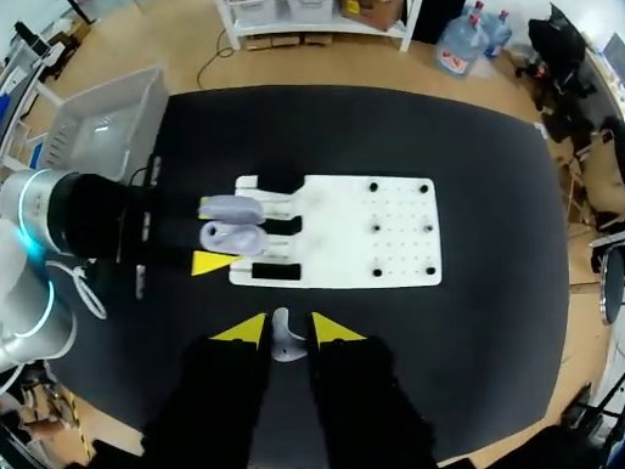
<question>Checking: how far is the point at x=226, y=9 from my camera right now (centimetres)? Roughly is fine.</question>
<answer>101cm.</answer>
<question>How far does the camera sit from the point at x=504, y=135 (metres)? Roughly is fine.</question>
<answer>0.38m.</answer>
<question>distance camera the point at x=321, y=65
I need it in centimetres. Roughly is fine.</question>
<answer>132cm.</answer>
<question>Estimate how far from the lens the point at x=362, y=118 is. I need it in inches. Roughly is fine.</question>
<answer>15in.</answer>
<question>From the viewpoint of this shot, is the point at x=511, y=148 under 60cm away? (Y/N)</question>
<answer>Y.</answer>
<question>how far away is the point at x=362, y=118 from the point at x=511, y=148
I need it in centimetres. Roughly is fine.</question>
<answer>31cm.</answer>
